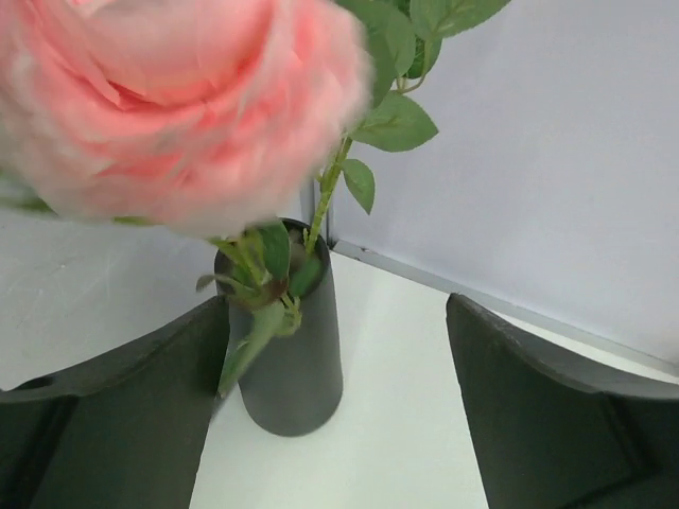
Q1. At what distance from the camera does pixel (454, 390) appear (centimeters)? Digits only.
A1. 40.7

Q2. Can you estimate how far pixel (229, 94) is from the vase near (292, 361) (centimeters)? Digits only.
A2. 20.6

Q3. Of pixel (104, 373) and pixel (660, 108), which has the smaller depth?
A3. pixel (104, 373)

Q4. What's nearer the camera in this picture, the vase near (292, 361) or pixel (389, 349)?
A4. vase near (292, 361)

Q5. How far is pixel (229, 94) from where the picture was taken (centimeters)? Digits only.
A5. 11.7

